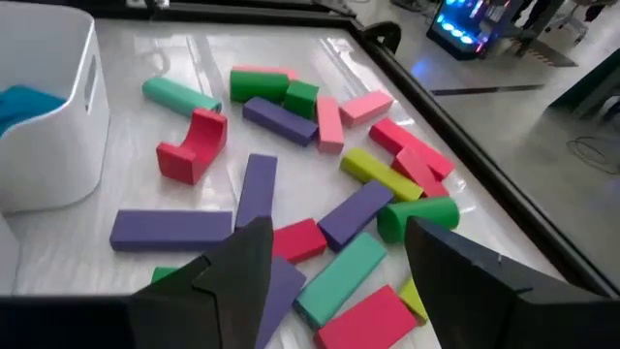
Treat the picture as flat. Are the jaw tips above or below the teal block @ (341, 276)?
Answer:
Above.
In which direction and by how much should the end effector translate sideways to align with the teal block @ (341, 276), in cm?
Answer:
1.1 cm to the right.
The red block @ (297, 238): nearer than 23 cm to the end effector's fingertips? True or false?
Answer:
True.
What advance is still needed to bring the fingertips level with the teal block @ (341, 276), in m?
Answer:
0.083 m.
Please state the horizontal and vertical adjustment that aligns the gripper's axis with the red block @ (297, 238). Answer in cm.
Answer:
2.0 cm to the left; 6.8 cm down.
